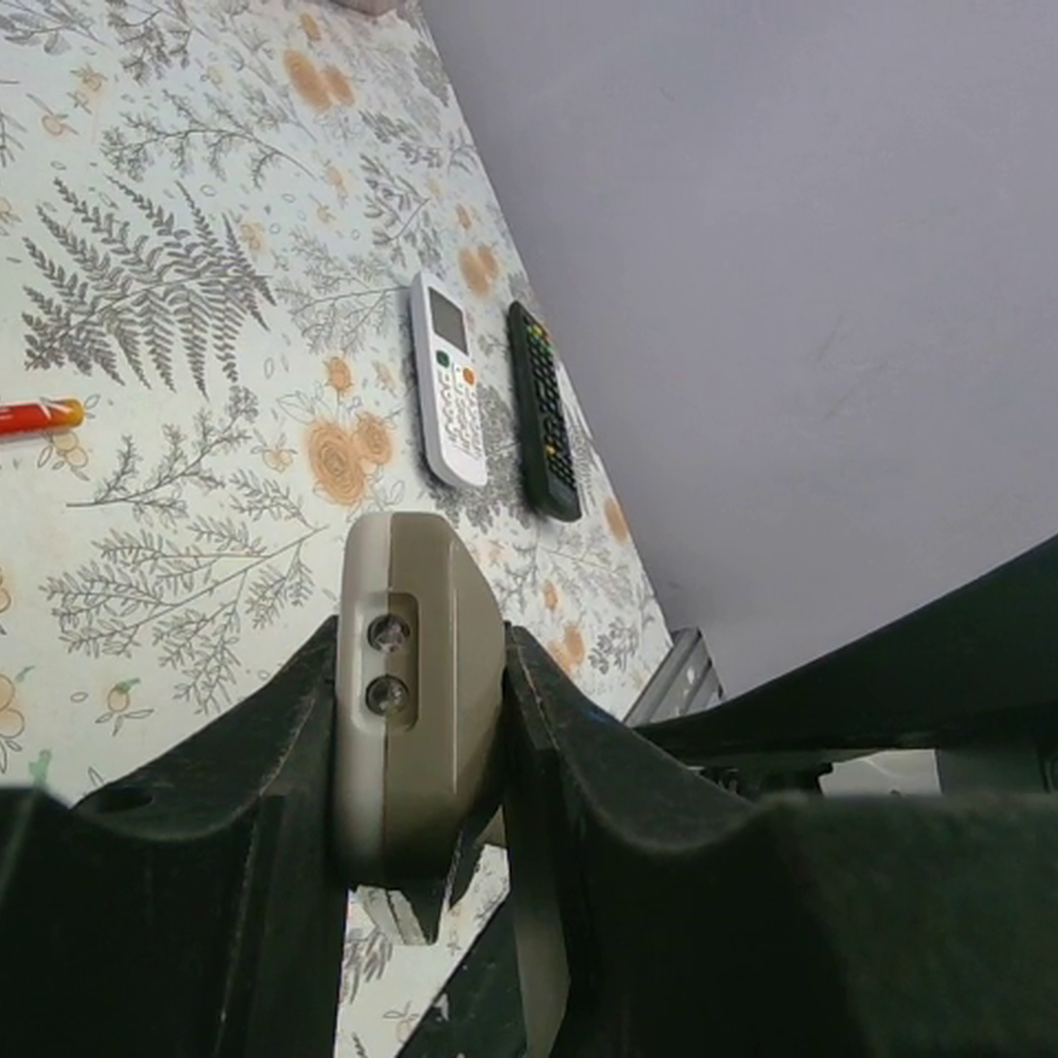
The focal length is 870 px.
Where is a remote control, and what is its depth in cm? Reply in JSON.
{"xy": [411, 594], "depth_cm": 10.9}
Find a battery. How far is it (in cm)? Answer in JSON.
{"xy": [16, 417], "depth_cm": 27.9}
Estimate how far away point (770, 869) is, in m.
0.036
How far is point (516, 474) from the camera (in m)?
0.601
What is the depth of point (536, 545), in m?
0.595
